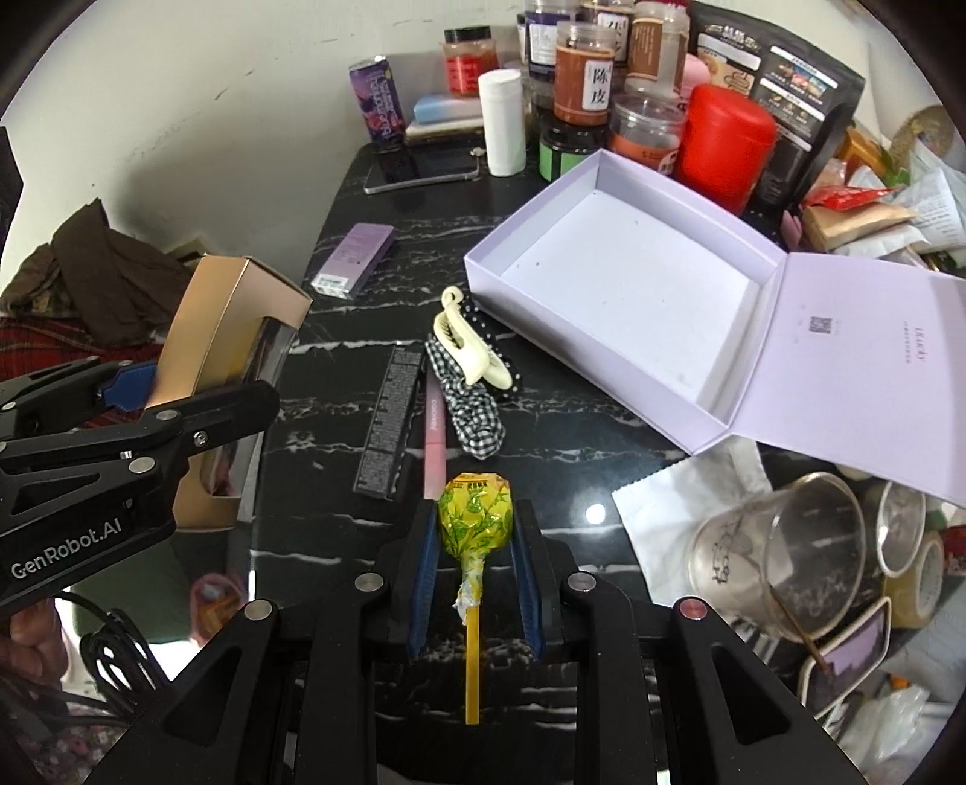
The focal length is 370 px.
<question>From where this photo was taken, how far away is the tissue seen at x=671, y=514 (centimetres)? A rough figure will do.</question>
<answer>23 cm.</answer>
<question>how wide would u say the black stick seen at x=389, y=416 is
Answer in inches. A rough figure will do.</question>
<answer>1 in.</answer>
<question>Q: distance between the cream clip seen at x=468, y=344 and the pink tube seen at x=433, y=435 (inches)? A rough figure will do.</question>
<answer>3 in.</answer>
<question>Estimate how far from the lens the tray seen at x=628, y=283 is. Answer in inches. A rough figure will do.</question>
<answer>12 in.</answer>
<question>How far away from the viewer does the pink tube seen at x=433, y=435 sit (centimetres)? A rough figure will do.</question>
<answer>26 cm.</answer>
